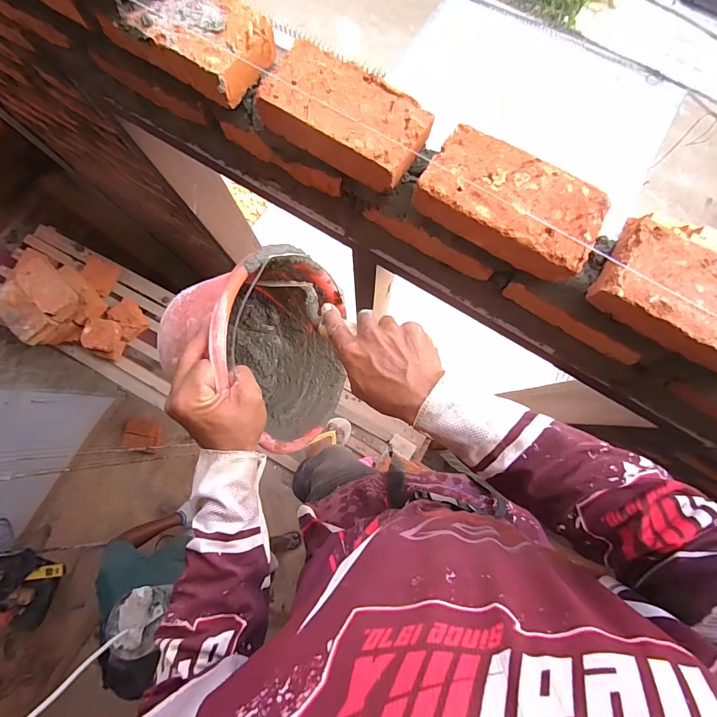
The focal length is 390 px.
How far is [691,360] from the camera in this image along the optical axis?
0.439m

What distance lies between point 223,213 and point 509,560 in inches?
47.67

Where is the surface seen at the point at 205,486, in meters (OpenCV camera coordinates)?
(-0.140, 0.117, 0.355)

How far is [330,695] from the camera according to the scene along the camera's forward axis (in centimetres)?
18.8

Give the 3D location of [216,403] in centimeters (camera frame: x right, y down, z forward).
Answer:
(-12.7, 4.1, 34.7)

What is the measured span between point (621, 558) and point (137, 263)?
8.310ft

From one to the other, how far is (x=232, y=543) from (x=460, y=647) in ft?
0.757

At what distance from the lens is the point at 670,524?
272mm

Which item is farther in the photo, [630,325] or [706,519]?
[630,325]

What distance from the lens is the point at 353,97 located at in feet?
1.484

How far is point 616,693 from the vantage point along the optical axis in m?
0.164

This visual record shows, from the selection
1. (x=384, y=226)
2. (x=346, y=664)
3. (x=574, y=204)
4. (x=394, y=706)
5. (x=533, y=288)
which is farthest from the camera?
(x=384, y=226)

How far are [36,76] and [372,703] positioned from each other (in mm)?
1165

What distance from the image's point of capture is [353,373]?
1.207 feet

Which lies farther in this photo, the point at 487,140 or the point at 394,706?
the point at 487,140

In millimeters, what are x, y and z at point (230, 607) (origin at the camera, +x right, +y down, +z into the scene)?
(-110, 213, 333)

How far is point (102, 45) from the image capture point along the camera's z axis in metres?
0.529

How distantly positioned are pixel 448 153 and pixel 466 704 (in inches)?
18.34

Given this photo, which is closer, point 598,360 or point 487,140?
point 487,140

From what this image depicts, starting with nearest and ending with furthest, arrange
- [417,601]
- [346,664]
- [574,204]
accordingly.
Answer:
[346,664], [417,601], [574,204]

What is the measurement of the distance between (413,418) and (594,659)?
196 millimetres

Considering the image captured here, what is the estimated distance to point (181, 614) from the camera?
33.1cm

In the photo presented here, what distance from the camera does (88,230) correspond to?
1960 millimetres
